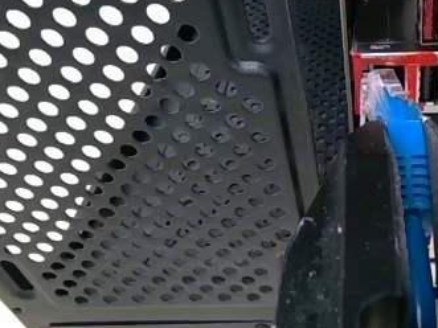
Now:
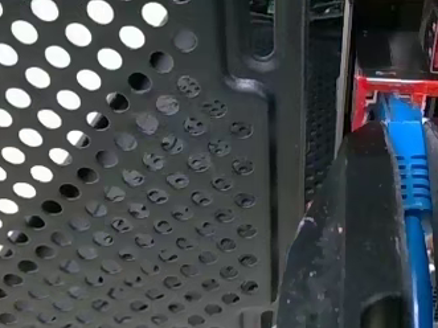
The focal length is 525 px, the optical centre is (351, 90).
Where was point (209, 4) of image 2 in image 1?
[204, 0]
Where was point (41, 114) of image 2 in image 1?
[81, 104]
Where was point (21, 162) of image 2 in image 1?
[73, 143]
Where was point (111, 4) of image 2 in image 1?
[119, 8]
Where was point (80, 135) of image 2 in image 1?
[115, 119]
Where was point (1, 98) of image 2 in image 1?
[46, 93]
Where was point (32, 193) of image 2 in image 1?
[87, 167]
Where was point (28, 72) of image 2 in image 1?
[62, 70]
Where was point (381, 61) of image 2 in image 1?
[378, 32]
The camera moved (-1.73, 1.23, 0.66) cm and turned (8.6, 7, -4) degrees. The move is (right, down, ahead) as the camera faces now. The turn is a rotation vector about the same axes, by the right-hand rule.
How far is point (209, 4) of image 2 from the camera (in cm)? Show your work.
Same point in image 1: (204, 0)
Lens distortion: small
With the camera's turn undone = (204, 0) rotated by (-8.6, -7, 4) degrees = (139, 65)
Disparity in x = 139 - 209 = -70 px
Pixels from centre = 139 - 351 = -212 px
Depth = (focal length * move right - pixels from centre * move ahead) / disparity = (525 * (-1.73) - (-212) * 0.66) / (-70) = (-908.25 - (-139.92)) / (-70) = -768.33 / (-70) = 11.0 cm
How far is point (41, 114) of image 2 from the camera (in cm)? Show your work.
Same point in image 1: (81, 104)
Lens distortion: small
With the camera's turn undone = (81, 104) rotated by (-8.6, -7, 4) degrees = (-14, 165)
Disparity in x = -14 - 41 = -55 px
Pixels from centre = -14 - 351 = -365 px
Depth = (focal length * move right - pixels from centre * move ahead) / disparity = (525 * (-1.73) - (-365) * 0.66) / (-55) = (-908.25 - (-240.9)) / (-55) = -667.35 / (-55) = 12.1 cm
